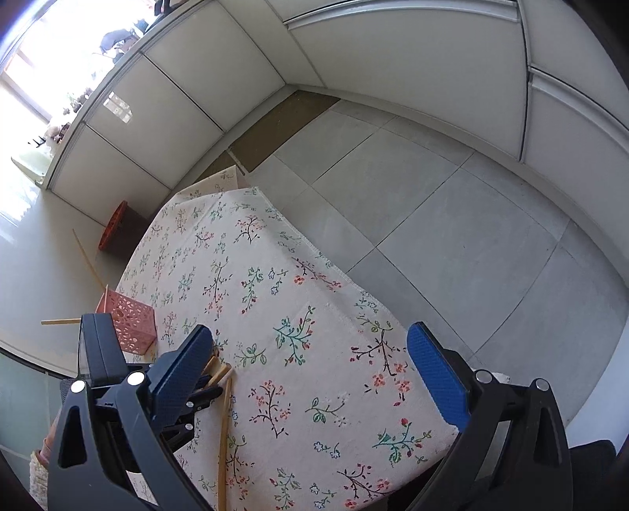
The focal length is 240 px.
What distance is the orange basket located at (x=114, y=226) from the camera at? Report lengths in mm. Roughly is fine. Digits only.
768
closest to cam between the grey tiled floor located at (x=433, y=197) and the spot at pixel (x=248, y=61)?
grey tiled floor located at (x=433, y=197)
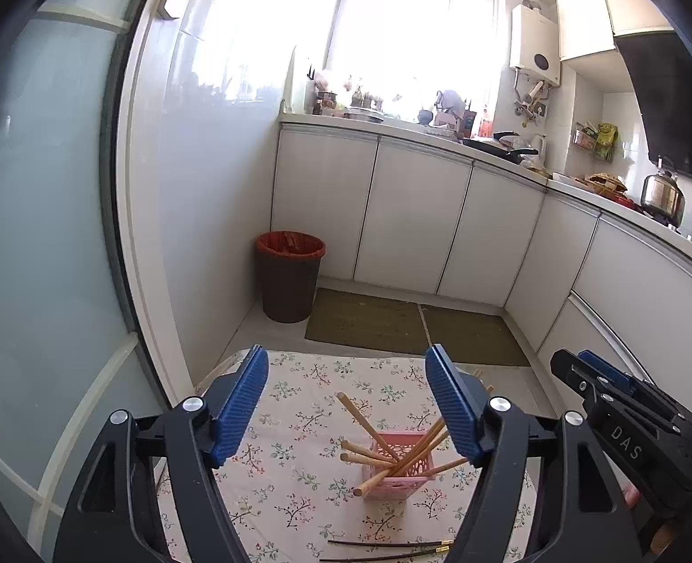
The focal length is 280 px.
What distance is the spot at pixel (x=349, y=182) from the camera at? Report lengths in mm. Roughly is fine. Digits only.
1057
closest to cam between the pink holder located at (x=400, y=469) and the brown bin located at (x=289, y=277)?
pink holder
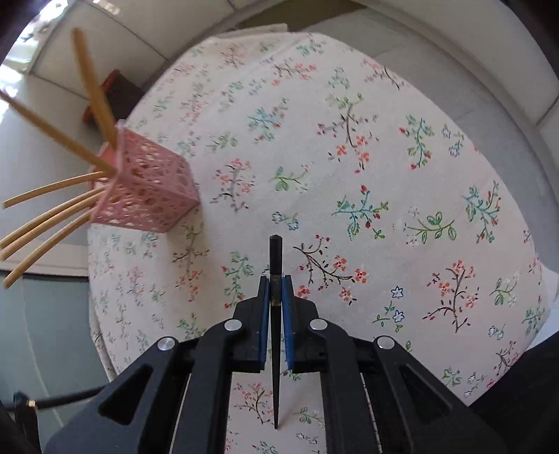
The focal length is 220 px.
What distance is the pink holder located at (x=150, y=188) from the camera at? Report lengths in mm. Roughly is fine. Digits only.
159
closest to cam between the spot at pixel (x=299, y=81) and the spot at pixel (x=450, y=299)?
spot at pixel (x=450, y=299)
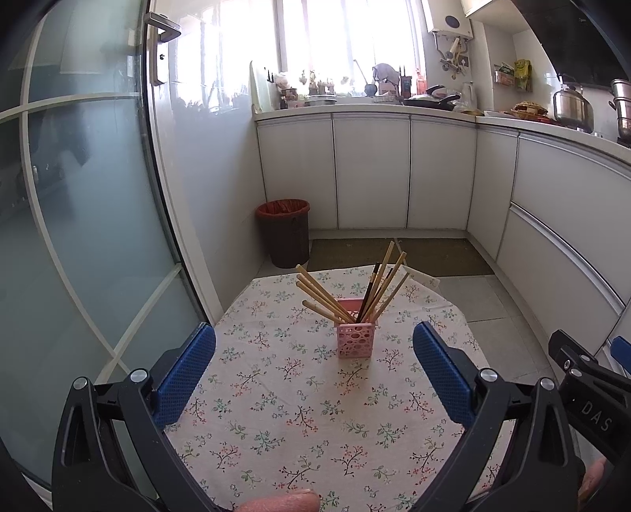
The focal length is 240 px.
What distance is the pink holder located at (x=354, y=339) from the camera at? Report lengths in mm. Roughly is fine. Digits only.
430
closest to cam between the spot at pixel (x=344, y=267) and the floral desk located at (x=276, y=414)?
floral desk located at (x=276, y=414)
